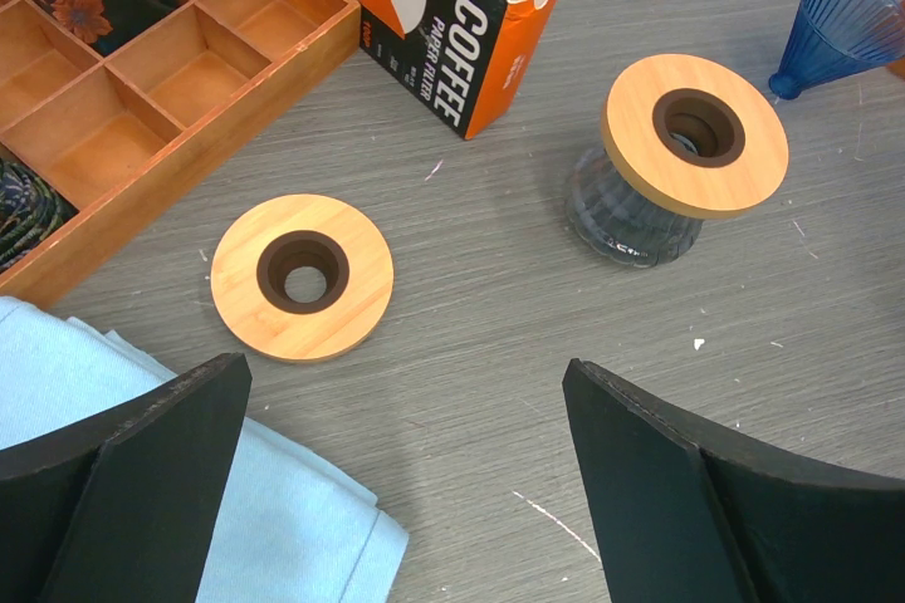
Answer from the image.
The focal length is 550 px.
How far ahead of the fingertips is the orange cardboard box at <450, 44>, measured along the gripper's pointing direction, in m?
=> 0.302 meters
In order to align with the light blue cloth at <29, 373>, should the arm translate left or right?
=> left
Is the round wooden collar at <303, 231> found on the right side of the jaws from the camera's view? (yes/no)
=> no
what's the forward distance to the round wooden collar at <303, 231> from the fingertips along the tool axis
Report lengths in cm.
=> 19.5 centimeters
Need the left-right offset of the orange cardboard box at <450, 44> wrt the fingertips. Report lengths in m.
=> 0.030 meters right
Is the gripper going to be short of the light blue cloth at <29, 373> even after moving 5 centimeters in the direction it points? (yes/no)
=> yes
